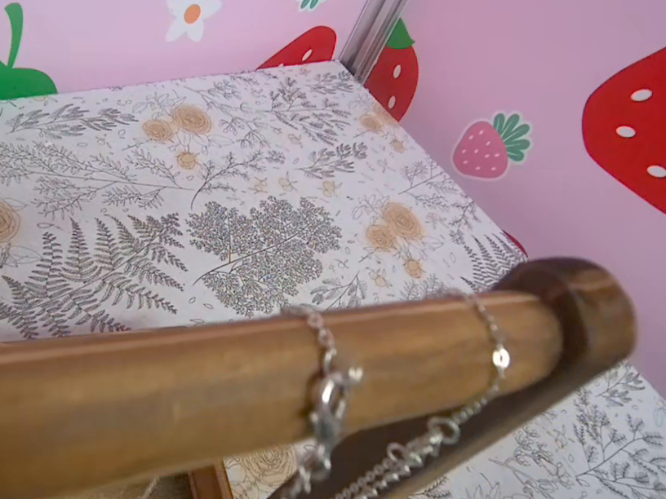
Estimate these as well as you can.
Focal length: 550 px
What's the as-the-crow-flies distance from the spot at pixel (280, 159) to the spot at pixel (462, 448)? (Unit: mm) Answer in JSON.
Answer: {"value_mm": 410}
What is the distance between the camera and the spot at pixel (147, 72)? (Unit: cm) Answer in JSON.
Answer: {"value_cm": 51.3}
